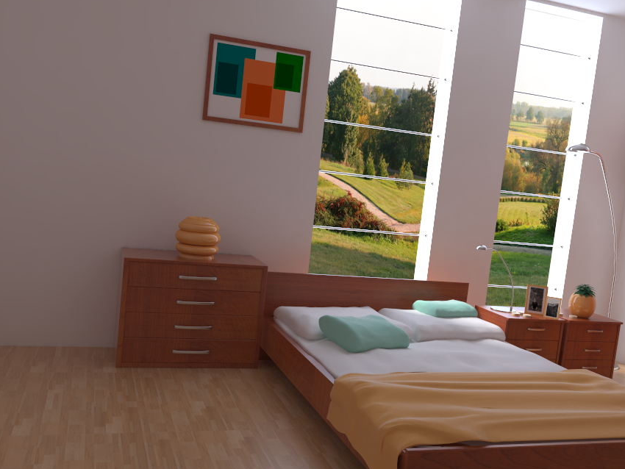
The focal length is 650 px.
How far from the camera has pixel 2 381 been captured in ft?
10.5

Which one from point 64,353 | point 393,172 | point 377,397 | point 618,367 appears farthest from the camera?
point 393,172

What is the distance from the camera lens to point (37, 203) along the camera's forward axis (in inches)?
148

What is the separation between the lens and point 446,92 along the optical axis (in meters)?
4.56

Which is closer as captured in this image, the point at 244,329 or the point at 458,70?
the point at 244,329

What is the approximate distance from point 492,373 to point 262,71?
2279mm

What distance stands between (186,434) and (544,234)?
16.6 feet

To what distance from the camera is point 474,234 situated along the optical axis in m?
4.71

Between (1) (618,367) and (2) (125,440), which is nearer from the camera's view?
(2) (125,440)

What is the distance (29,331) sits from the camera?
12.6 ft

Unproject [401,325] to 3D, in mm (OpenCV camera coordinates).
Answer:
(514, 523, 3743)

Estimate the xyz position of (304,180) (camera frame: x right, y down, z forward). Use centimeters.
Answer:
(-5, -35, 426)

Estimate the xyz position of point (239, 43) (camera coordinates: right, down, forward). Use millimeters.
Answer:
(-448, -1174, 4015)

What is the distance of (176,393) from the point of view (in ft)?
10.9

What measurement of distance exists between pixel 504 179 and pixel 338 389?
462cm

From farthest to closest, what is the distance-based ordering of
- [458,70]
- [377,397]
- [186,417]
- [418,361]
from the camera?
1. [458,70]
2. [418,361]
3. [186,417]
4. [377,397]

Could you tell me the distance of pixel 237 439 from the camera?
2.82 meters

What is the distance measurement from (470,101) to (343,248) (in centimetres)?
247

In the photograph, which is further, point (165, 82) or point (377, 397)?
point (165, 82)

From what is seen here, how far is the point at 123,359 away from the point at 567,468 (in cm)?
235

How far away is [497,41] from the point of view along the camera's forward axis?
15.1 ft

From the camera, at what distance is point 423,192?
22.1 ft

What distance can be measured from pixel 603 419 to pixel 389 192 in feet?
14.0
